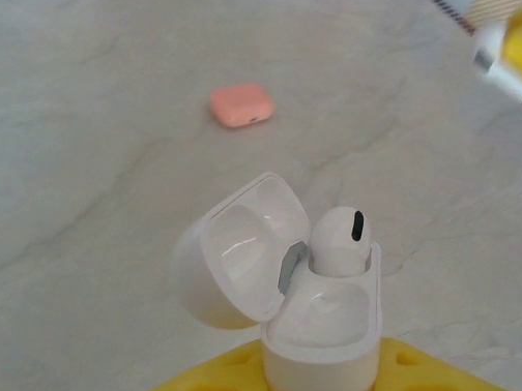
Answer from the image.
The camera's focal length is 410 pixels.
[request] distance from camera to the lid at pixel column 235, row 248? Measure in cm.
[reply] 7.6 cm.
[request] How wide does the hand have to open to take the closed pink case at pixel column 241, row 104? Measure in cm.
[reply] Around 6.3 cm across.
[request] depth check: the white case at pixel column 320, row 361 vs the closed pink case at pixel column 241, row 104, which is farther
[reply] Farther: the closed pink case
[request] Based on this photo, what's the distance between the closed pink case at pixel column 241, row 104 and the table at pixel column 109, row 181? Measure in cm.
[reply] Roughly 14.0 cm.
